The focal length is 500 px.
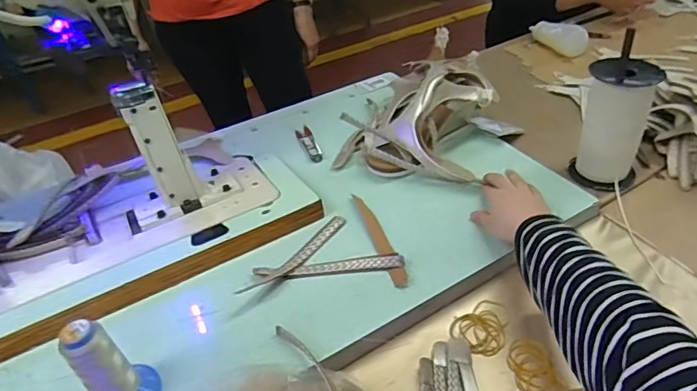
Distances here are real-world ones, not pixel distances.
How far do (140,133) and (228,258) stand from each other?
19.3cm

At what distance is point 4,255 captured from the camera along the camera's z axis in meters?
0.675

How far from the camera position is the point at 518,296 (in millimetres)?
596

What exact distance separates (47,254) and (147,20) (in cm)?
82.1

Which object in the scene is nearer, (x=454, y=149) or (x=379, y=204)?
(x=379, y=204)

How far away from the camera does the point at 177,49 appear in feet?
4.491

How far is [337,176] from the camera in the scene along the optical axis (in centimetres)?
76.3

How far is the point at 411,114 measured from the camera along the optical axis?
28.63 inches

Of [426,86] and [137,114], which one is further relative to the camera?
[426,86]

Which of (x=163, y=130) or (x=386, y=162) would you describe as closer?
(x=163, y=130)

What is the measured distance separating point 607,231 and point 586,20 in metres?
0.742

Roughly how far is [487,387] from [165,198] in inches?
18.77

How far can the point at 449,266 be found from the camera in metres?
0.609

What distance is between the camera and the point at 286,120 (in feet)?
2.997

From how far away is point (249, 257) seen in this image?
2.078ft

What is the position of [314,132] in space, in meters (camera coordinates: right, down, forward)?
(-0.055, -0.107, 0.866)

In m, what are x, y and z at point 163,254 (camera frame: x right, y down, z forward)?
(-0.224, 0.072, 0.639)

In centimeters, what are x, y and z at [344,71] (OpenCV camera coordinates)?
(-1.8, -63.2, 258.7)

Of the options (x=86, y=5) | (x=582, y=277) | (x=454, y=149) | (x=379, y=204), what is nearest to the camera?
(x=582, y=277)

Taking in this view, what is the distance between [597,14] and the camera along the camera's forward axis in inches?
45.04

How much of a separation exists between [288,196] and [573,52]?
0.735 m

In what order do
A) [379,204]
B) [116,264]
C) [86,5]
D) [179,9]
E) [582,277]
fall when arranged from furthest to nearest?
[179,9], [379,204], [116,264], [86,5], [582,277]

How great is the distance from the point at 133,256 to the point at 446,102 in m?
0.465
